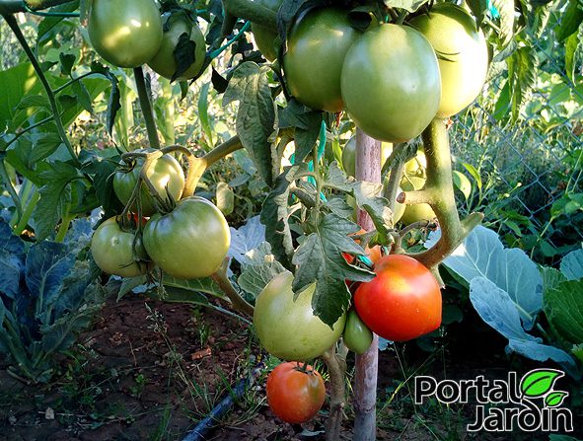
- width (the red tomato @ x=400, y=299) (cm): 6.8
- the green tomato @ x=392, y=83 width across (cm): 7.5
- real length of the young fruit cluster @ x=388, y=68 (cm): 13.4
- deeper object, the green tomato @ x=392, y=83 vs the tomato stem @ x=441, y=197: tomato stem
